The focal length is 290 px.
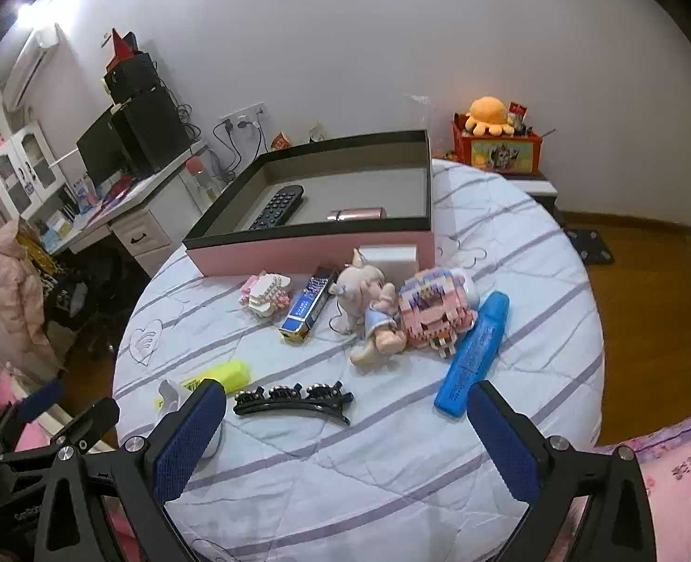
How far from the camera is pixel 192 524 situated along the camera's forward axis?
0.13 metres

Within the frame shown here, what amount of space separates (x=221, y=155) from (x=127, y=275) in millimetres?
1060

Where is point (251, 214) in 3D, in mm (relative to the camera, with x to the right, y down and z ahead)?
(-142, -103, 417)

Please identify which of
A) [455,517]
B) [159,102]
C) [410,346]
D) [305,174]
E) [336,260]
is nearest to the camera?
[455,517]

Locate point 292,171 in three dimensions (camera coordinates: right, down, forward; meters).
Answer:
(-0.089, -0.187, 0.465)

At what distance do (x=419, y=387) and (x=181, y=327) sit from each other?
0.26m

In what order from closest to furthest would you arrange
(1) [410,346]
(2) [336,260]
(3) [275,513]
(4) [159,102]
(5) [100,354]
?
(3) [275,513], (1) [410,346], (2) [336,260], (4) [159,102], (5) [100,354]

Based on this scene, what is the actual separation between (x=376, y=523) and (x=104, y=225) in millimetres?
1429

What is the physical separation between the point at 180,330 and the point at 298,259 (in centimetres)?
15.7

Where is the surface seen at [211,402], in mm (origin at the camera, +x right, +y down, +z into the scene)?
(-51, 45, 93)

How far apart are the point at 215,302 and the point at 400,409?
22.9 centimetres

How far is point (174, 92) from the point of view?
100.9 cm

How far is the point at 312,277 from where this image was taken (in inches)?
10.73

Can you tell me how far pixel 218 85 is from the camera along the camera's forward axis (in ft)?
3.29

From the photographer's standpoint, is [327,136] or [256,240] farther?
[327,136]

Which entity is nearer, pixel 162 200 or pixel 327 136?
pixel 162 200

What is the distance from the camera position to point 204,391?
0.09m

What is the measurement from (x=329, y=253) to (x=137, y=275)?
1.96 metres

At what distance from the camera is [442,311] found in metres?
0.19

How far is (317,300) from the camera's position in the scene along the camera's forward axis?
253 mm

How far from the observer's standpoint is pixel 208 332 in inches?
10.65

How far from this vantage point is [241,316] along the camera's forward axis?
27.6 centimetres

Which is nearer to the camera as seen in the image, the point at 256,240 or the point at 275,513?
the point at 275,513
